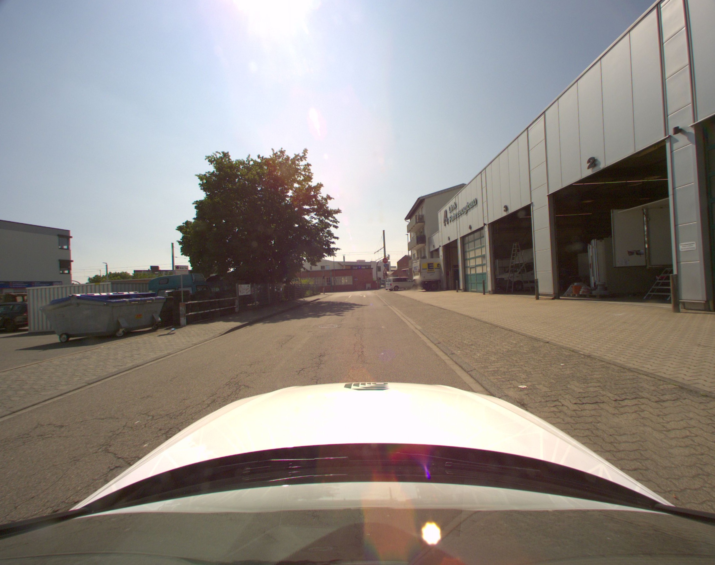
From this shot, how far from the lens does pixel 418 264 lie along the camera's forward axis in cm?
3015

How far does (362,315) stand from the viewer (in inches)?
479

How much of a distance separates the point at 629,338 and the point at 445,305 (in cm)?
896

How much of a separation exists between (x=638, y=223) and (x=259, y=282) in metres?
22.6

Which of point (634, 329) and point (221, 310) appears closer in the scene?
point (634, 329)

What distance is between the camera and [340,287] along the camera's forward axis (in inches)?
2485

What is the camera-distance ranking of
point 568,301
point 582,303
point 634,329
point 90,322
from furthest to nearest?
point 568,301 > point 582,303 > point 90,322 > point 634,329

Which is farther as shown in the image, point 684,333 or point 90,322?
point 90,322

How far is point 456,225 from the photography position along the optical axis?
24316 mm

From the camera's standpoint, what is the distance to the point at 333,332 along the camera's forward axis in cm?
820

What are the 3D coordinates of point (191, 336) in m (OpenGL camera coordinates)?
(-5.56, -1.80, -8.71)

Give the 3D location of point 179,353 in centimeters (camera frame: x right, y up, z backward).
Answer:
(-462, -181, -676)

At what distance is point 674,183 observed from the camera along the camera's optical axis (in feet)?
23.8

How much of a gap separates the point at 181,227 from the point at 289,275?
9.11 metres

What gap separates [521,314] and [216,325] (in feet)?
36.6

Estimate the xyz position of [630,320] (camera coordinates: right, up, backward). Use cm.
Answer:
(655, -96, -655)

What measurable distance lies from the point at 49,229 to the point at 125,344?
4699 cm

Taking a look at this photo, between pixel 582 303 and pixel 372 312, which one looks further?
pixel 372 312

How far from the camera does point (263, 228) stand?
19.7 meters

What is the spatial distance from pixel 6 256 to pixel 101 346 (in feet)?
145

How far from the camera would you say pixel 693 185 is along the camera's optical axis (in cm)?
687

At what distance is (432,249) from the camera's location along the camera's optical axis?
33.2 metres

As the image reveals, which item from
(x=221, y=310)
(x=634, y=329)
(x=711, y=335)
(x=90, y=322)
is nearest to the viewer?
(x=711, y=335)
